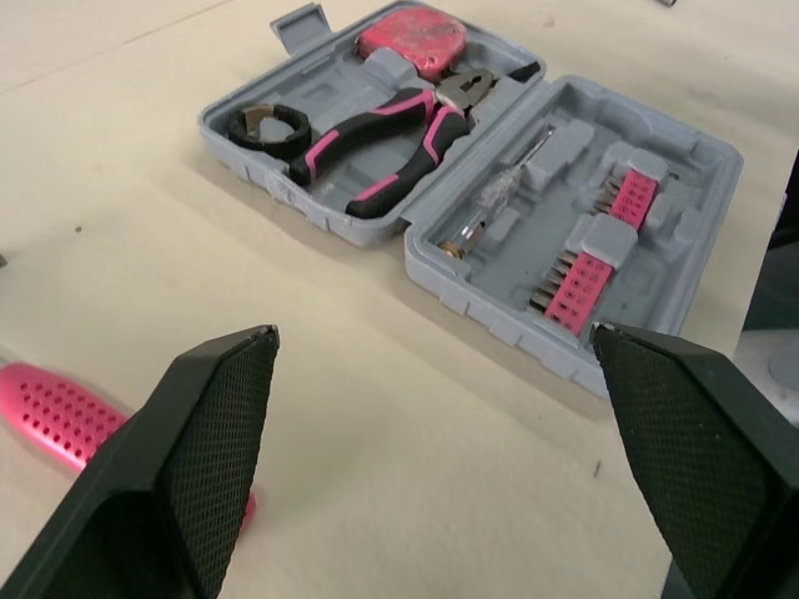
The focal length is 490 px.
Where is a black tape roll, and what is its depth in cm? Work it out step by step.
Position in the image: (245, 119)
Opposite edges: (229, 132), (311, 132)
Size in pixels = 311 - 229 = 82 px
True size: about 4.2 cm
Distance from the camera = focal length * true size / size in pixels = 490 * 4.2 / 82 = 25.1 cm
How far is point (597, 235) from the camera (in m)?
0.229
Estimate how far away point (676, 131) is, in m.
0.292
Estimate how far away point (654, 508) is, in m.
0.079
